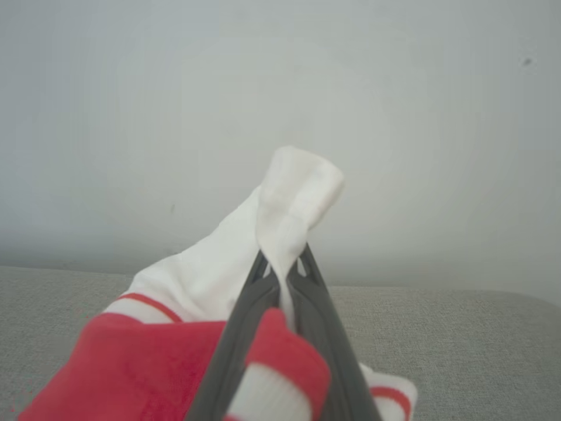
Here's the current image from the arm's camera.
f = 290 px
Let me know the depth of the pale wall at column 94, row 116.
=> 33.5 centimetres.
Distance of point column 46, row 47 from the lens?
=> 30.1 centimetres.
depth from camera for point column 40, row 372
=> 21.5 centimetres.
